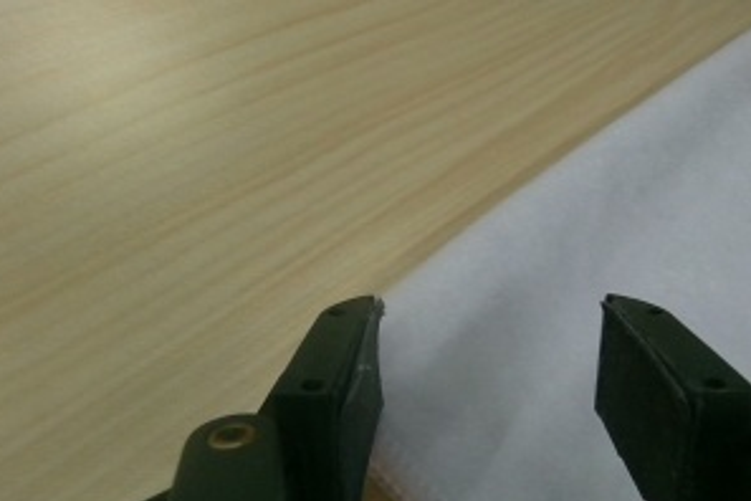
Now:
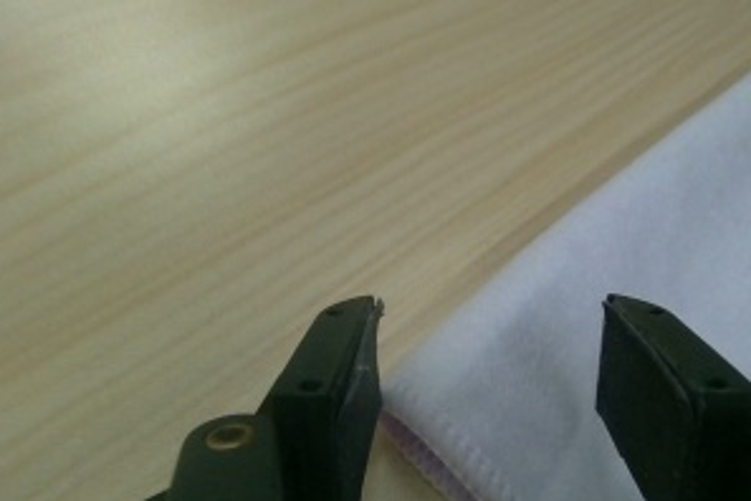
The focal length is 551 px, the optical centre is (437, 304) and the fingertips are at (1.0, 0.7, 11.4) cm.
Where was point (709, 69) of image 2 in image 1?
[641, 74]
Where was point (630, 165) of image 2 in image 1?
[562, 163]
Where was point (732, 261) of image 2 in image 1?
[654, 256]
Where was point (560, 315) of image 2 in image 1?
[483, 307]
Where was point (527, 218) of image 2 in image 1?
[460, 211]
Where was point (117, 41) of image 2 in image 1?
[52, 25]
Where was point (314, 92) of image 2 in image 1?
[256, 83]
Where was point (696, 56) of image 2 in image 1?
[630, 61]
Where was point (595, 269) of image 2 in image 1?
[519, 260]
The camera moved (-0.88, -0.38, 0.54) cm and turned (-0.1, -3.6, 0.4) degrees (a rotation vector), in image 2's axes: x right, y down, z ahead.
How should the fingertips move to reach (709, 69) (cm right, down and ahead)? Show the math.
Same point in image 1: (641, 74)
Lens distortion: small
With the camera's turn undone = (641, 74) rotated by (0.1, 3.6, -0.4) degrees = (680, 65)
Parallax in x = 680 - 709 = -29 px
Pixels from centre = 680 - 437 = 243 px
Depth = (focal length * move right - pixels from centre * move ahead) / parallax = (551 * (-0.88) - 243 * 0.54) / (-29) = (-484.88 - 131.22) / (-29) = -616.1 / (-29) = 21.2 cm
Right of the camera = (x - centre x) * depth / focal length = (709 - 437) * 21.2 / 551 = 10.5 cm
Down from the camera = (y - centre y) * depth / focal length = (69 - 304) * 21.2 / 551 = -9.0 cm
From the fingertips = (right, down, depth) - fingertips = (10.5, -9.0, 21.2) - (1.0, 0.7, 11.4) = (9.5, -9.7, 9.8) cm
Is that point where the fingertips would close? no
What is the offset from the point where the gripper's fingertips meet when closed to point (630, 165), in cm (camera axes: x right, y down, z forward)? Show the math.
Same point in image 1: (562, 163)
Lens distortion: small
With the camera's turn undone = (562, 163) rotated by (0.1, 3.6, -0.4) degrees = (598, 159)
Parallax in x = 598 - 630 = -32 px
Pixels from centre = 598 - 437 = 161 px
Depth = (focal length * move right - pixels from centre * move ahead) / parallax = (551 * (-0.88) - 161 * 0.54) / (-32) = (-484.88 - 86.94) / (-32) = -571.82 / (-32) = 17.9 cm
Right of the camera = (x - centre x) * depth / focal length = (630 - 437) * 17.9 / 551 = 6.3 cm
Down from the camera = (y - centre y) * depth / focal length = (165 - 304) * 17.9 / 551 = -4.5 cm
From the fingertips = (right, down, depth) - fingertips = (6.3, -4.5, 17.9) - (1.0, 0.7, 11.4) = (5.3, -5.2, 6.5) cm
Is that point where the fingertips would close? no
